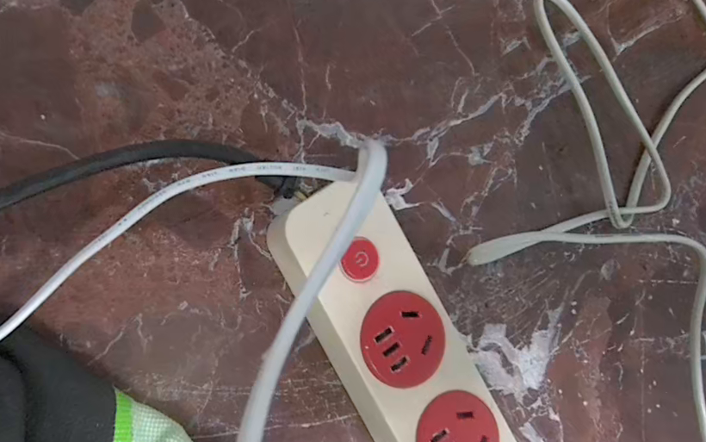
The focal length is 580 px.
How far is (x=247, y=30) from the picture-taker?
269 millimetres

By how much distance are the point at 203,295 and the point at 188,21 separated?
0.116 m

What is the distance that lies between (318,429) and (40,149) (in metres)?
0.165

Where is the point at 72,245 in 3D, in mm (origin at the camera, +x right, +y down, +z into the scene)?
(-117, 10, 224)

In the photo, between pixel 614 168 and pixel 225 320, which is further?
pixel 614 168

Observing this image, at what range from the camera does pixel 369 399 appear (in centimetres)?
24.1

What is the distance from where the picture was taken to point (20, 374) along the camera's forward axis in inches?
7.79

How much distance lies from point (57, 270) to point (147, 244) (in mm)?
39

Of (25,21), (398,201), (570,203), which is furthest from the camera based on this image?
(570,203)

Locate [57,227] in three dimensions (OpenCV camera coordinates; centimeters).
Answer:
(-12.3, 0.3, 22.3)

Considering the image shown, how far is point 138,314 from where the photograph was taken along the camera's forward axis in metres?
0.231

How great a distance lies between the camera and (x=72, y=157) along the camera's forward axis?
9.04 inches

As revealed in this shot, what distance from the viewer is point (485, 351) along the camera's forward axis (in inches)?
11.50

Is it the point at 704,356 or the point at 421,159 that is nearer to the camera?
the point at 421,159

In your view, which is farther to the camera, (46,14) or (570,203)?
(570,203)

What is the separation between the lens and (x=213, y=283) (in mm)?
245

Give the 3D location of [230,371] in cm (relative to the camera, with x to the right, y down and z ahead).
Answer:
(-5.4, 6.2, 24.3)

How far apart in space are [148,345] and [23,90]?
4.49 inches

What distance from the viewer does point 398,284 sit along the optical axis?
0.813ft

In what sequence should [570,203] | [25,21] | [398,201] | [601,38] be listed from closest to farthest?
[25,21]
[398,201]
[570,203]
[601,38]

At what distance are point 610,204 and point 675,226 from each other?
0.173 feet

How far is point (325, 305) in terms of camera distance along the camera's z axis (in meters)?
0.234

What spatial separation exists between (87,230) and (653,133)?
289 mm
